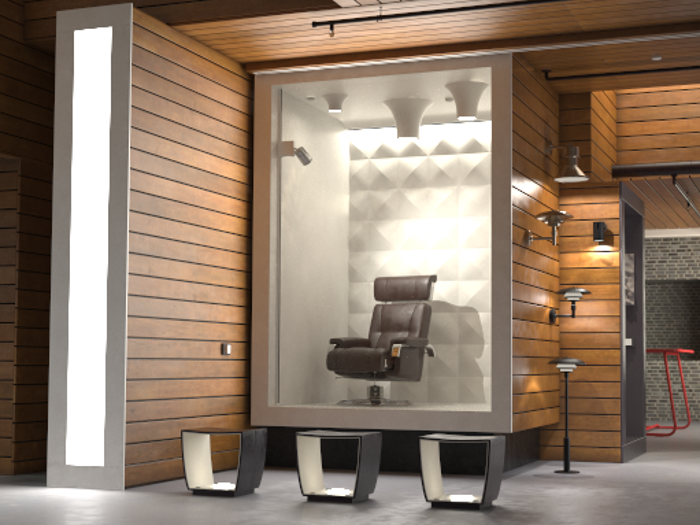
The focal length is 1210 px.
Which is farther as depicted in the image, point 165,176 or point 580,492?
point 165,176

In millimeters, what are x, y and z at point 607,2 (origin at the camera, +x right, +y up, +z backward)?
(1609, 1625, -7634)

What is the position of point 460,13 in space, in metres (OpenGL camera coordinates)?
(0.72, 1.61, -7.88)

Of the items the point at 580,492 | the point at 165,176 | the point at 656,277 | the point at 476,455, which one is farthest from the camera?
the point at 656,277

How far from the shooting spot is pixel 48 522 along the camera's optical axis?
5990 mm

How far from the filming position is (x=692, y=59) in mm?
9054

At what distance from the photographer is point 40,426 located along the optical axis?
343 inches

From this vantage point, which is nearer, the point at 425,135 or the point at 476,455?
the point at 476,455

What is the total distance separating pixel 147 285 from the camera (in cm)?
787

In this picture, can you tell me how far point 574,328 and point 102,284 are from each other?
13.8 feet

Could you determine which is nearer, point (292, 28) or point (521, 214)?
point (292, 28)

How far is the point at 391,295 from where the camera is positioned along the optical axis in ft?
33.5

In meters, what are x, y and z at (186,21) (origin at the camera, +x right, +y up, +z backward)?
(-1.10, 1.62, -8.18)

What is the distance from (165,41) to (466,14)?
2015mm

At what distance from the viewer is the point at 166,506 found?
6.70 meters

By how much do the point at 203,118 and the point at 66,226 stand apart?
1393mm

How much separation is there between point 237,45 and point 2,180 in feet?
6.33

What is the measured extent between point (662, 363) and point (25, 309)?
11.2 metres

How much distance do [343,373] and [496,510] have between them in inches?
131

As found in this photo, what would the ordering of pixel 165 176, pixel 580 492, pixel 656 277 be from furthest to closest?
1. pixel 656 277
2. pixel 165 176
3. pixel 580 492

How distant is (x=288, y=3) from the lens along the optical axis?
7.92 m

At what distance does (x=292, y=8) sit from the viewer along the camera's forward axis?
7.90m

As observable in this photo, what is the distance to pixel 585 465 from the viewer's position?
963 centimetres
